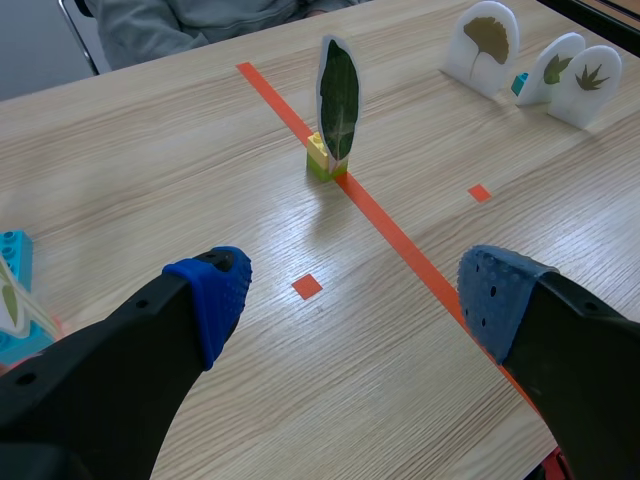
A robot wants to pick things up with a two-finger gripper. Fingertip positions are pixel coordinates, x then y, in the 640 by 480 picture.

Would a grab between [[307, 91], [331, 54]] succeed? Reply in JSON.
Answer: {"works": true}

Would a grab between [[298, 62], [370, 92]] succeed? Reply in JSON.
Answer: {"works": true}

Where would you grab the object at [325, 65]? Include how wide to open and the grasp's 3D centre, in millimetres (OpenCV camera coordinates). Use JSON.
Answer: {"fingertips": [[309, 69], [367, 81]], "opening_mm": 49, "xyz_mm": [12, -140, 319]}

